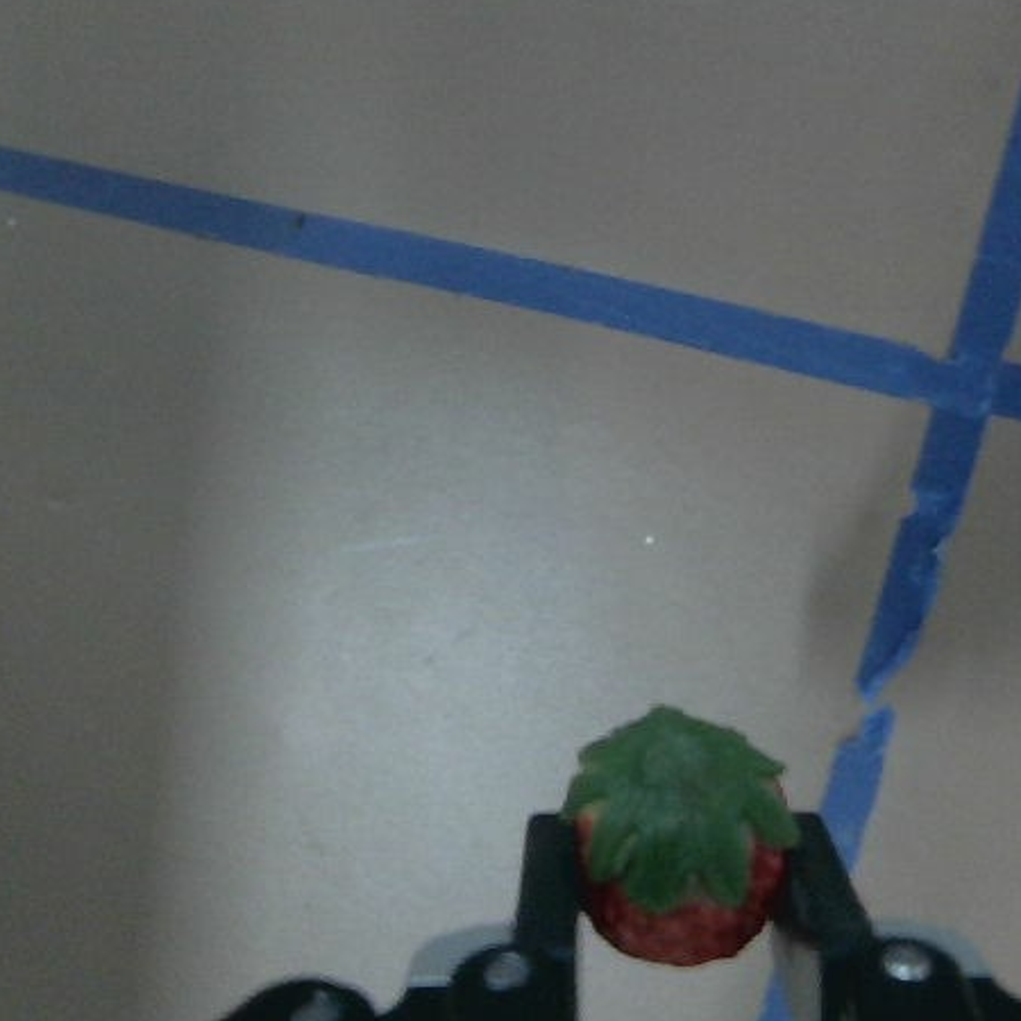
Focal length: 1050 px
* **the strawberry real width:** 0.030 m
